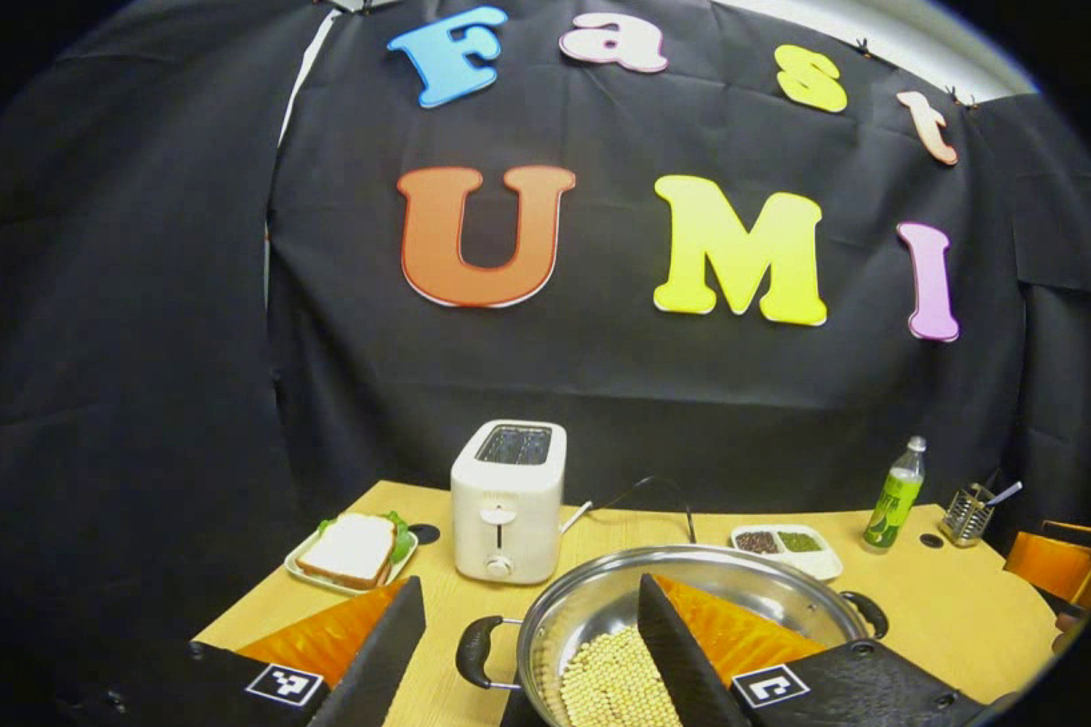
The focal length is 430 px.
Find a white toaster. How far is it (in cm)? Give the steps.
Position in the image: (507, 498)
Edges: (451, 498), (560, 505)
Size in the image = sqrt((560 - 451)^2 + (505 - 498)^2) = 109 px
Physical size ≈ 10.7 cm
Depth = focal length * physical size / size in the image = 430 * 10.7 / 109 = 42.2 cm
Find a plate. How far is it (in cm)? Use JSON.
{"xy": [311, 568], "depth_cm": 35.6}
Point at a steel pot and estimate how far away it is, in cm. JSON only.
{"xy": [580, 607], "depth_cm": 28.4}
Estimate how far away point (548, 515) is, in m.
0.409
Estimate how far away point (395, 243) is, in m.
0.645
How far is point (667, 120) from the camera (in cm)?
60.8
